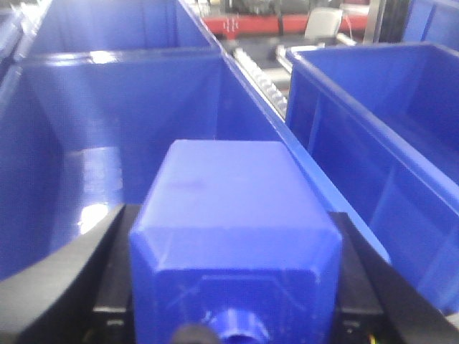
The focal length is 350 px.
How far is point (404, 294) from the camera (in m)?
0.077
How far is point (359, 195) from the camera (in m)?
0.503
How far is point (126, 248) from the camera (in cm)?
9.5
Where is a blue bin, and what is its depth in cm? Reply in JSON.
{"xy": [233, 234], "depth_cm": 7.3}
